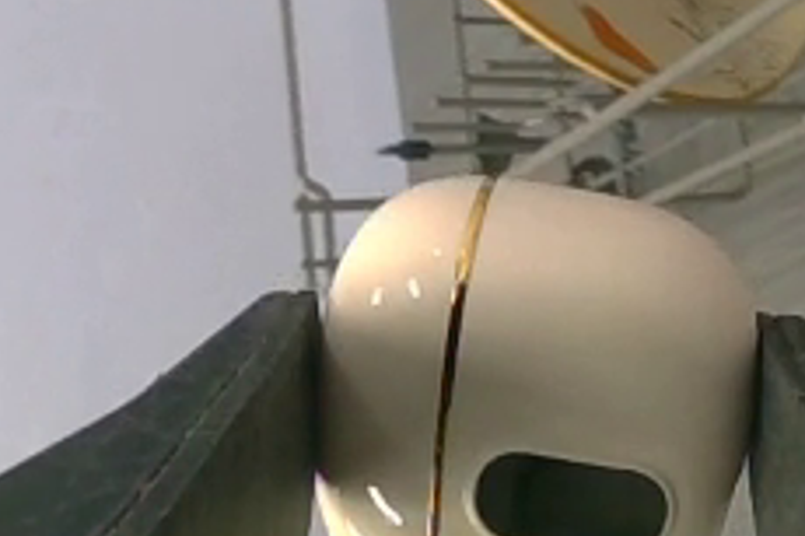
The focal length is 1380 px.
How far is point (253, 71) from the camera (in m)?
0.951
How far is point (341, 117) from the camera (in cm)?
97.2
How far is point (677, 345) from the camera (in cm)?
12.8
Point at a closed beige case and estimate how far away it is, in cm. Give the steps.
Pixel: (519, 506)
Edge pixels: (324, 392), (746, 430)
Size in the image = sqrt((746 - 324)**2 + (430 - 392)**2) = 424 px
Physical size ~ 4.1 cm
Distance = focal length * physical size / size in the image = 1380 * 4.1 / 424 = 13.3 cm
